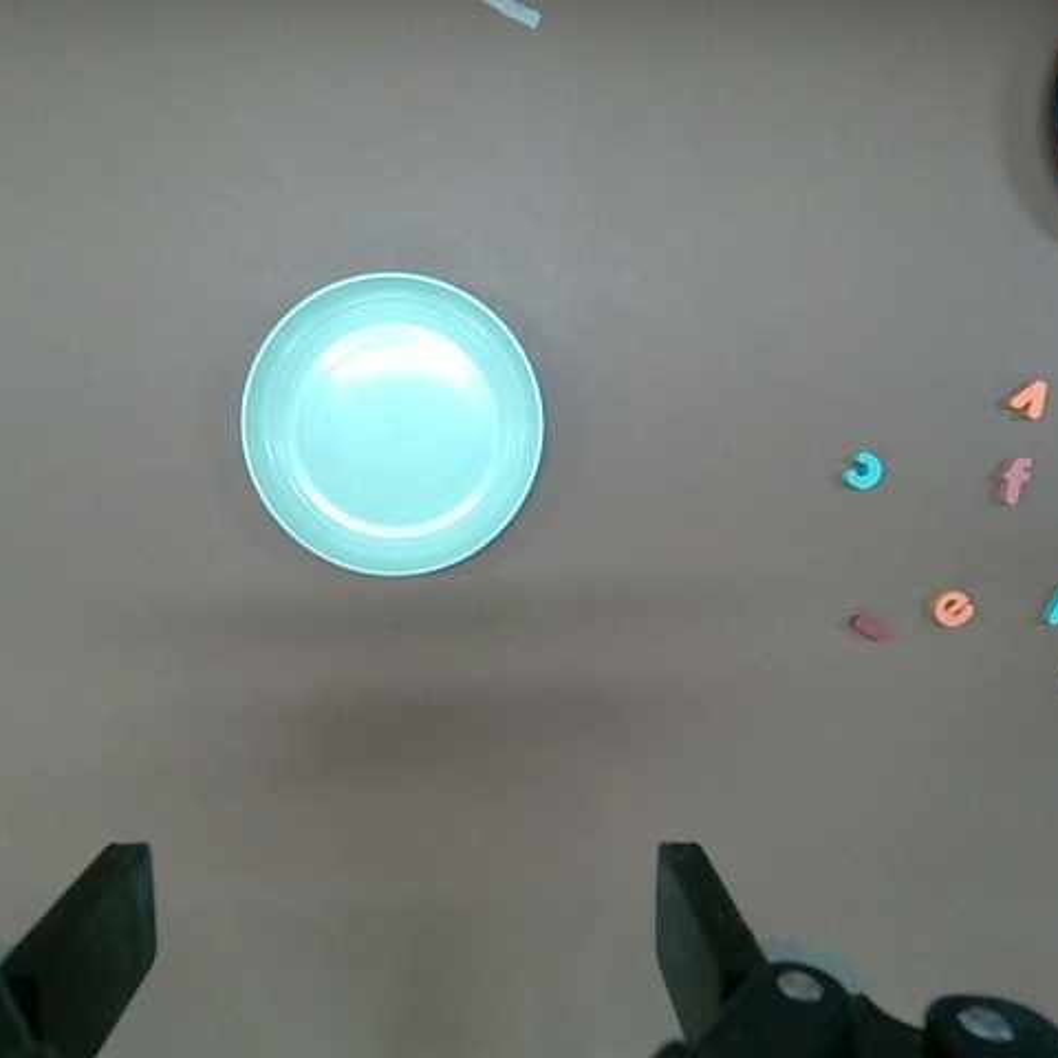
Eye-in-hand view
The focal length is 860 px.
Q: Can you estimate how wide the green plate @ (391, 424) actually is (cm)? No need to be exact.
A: 20 cm
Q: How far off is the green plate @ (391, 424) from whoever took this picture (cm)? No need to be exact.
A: 58 cm
